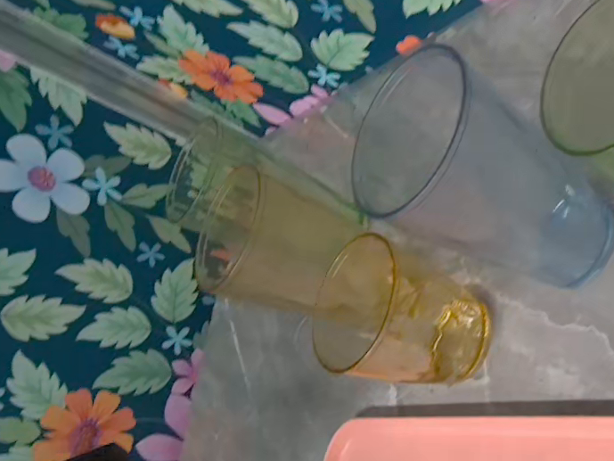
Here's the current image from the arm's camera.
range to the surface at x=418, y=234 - 30.0 centimeters.
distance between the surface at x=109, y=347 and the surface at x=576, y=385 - 64.4 centimeters.
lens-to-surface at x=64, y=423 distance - 81.3 centimeters.
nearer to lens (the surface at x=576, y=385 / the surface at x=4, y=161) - The surface at x=576, y=385.
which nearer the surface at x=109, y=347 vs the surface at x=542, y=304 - The surface at x=542, y=304.
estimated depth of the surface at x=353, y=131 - 67.5 centimeters.
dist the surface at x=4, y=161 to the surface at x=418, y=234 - 65.3 centimeters.
